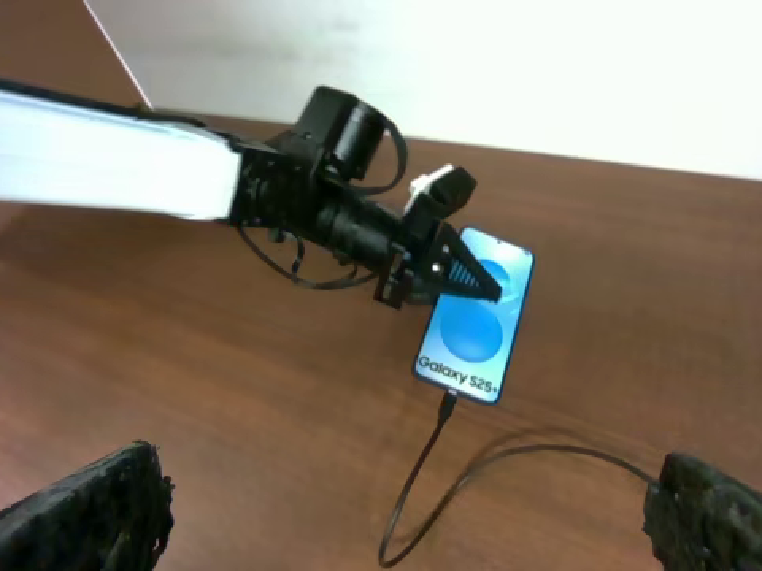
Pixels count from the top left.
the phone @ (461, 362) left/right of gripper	right
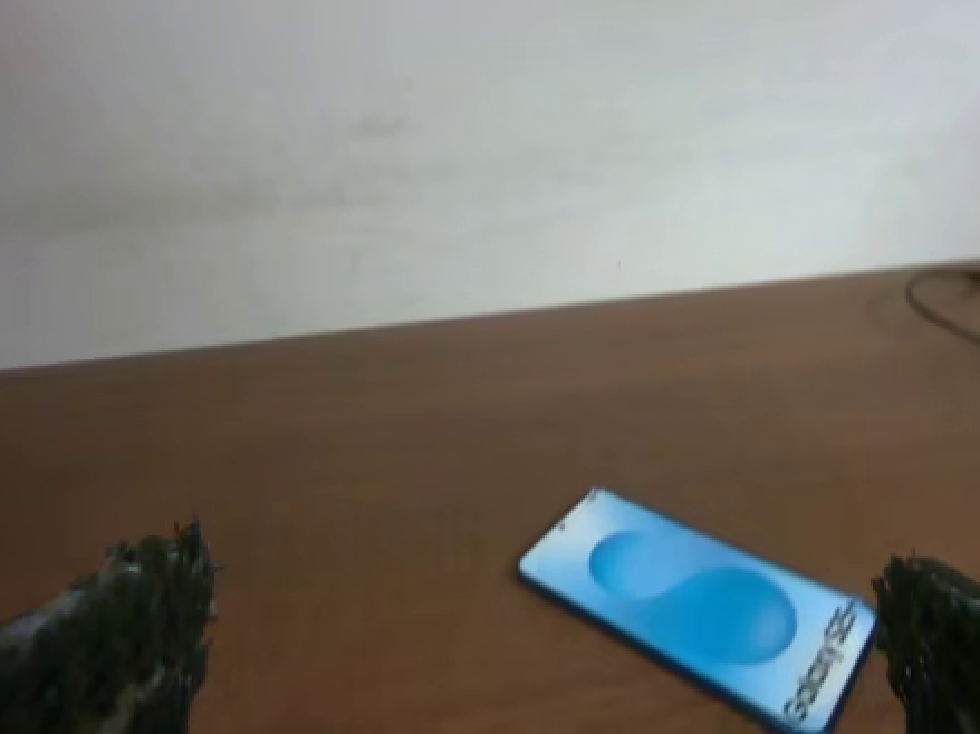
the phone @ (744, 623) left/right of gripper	right
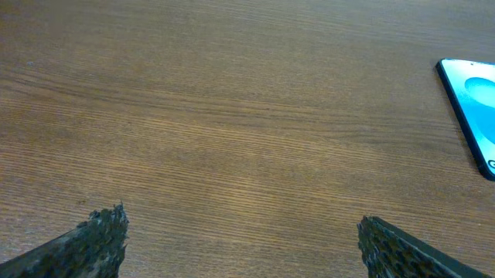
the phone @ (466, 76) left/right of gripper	right
